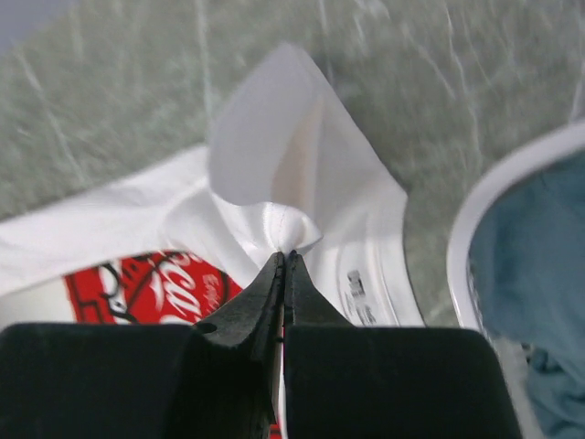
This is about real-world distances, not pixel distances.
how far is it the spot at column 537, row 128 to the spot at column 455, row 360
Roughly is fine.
11 inches
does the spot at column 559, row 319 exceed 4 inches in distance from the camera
Yes
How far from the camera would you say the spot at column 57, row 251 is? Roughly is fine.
16 inches
